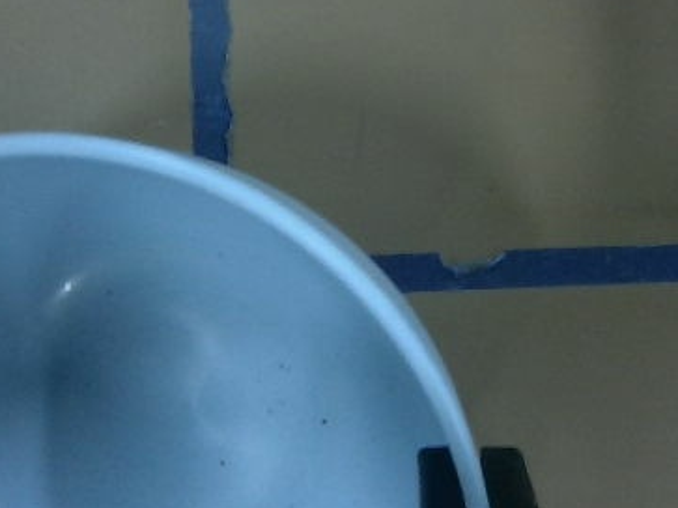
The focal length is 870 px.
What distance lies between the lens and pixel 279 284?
194mm

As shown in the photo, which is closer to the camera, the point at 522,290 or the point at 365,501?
the point at 365,501

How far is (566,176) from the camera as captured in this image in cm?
21.5

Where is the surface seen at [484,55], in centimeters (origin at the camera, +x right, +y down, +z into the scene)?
(3.6, -4.9, 20.9)

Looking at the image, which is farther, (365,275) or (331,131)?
(331,131)

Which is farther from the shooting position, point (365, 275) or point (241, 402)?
point (241, 402)

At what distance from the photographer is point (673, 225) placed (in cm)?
21.9

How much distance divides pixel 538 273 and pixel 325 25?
0.268 feet

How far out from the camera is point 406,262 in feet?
0.71

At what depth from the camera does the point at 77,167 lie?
0.17 metres

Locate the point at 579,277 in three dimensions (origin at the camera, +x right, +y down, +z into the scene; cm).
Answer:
(6.2, 0.6, 21.9)

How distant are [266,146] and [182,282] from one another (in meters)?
0.04

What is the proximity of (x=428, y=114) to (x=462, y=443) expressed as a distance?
0.09 m

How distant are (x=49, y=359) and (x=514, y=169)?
119mm

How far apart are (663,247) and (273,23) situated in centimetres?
11.4

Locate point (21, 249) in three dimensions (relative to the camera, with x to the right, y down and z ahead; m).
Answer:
(-0.065, -0.001, 0.184)

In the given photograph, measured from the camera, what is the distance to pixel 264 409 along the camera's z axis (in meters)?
0.20

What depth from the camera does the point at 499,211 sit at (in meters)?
0.21

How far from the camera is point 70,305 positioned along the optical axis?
0.20 meters

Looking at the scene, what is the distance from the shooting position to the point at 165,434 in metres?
0.21

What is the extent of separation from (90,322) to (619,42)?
144 millimetres
